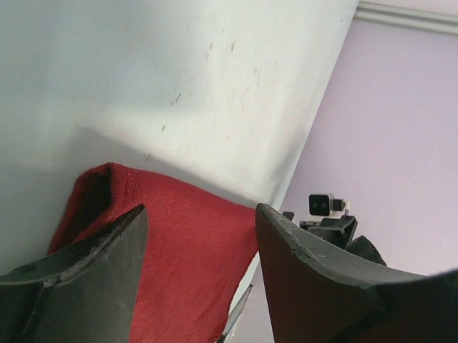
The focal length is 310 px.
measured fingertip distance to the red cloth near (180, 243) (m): 0.07
